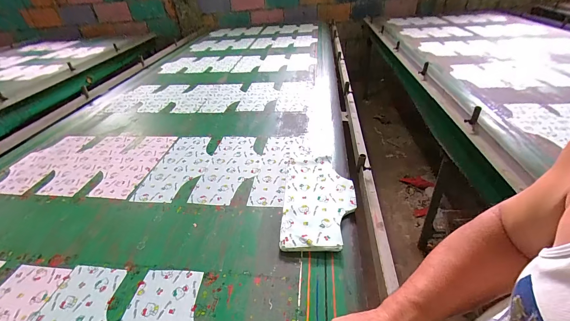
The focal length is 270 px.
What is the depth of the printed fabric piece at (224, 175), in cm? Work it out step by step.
Edge pixels: (251, 137), (212, 204)
True span ≈ 23.6 cm
Span in the image = √((251 − 212)² + (204 − 137)²) = 78 px
Depth = focal length × true span / span in the image = 270 × 23.6 / 78 = 81.7 cm
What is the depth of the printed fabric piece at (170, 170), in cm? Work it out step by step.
Edge pixels: (207, 137), (150, 202)
True span ≈ 26.9 cm
Span in the image = √((207 − 150)² + (202 − 137)²) = 86 px
Depth = focal length × true span / span in the image = 270 × 26.9 / 86 = 84.5 cm
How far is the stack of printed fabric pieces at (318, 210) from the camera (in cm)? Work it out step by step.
Edge pixels: (319, 157), (318, 251)
True span ≈ 23.5 cm
Span in the image = √((319 − 318)² + (251 − 157)²) = 94 px
Depth = focal length × true span / span in the image = 270 × 23.5 / 94 = 67.5 cm
